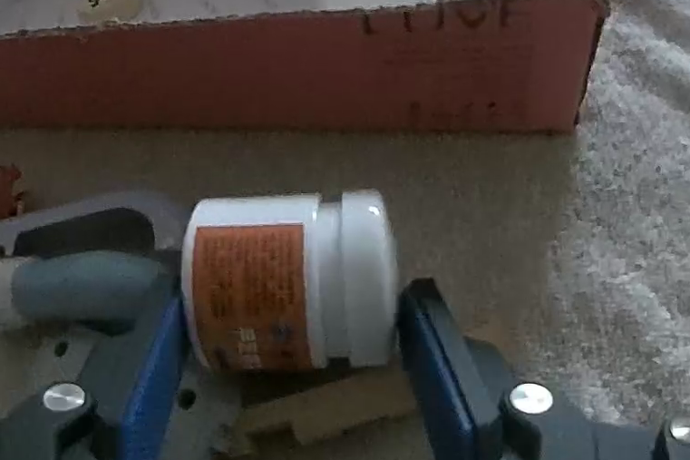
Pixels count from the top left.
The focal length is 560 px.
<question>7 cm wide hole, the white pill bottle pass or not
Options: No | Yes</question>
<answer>Yes</answer>
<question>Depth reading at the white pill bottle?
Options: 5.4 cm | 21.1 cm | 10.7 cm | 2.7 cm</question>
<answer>10.7 cm</answer>
